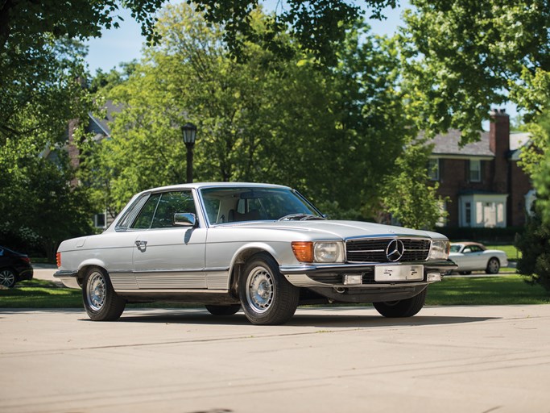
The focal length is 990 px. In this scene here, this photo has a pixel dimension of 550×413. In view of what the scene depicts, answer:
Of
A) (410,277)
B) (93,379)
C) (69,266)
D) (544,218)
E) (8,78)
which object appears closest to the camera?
(93,379)

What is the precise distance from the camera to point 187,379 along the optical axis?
21.9ft

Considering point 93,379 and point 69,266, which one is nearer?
point 93,379

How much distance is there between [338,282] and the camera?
10648 millimetres

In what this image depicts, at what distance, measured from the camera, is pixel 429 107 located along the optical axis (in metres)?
41.3

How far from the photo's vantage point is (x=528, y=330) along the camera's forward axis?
33.2ft

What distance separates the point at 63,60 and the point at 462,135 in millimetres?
16839

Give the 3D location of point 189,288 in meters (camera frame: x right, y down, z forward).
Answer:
(-1.02, 0.98, 11.84)

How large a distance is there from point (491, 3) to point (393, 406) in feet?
109

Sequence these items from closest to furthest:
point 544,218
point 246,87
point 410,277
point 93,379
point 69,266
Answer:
point 93,379
point 410,277
point 69,266
point 544,218
point 246,87

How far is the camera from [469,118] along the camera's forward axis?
4025 centimetres

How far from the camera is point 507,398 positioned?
19.2 ft

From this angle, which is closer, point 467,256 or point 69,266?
point 69,266

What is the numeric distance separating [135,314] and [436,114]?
1118 inches

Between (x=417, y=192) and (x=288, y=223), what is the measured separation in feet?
83.7

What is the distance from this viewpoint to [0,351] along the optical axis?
8.78m

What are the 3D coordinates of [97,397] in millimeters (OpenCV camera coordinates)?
(-1088, 1165, 6031)

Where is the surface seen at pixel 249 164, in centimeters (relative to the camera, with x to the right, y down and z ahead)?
(-108, -174, 4150)

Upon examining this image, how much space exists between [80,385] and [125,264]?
6.20m

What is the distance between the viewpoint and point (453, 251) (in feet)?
138

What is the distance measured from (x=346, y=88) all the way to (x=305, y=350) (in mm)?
39162

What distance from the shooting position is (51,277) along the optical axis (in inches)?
1491

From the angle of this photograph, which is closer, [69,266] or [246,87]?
[69,266]
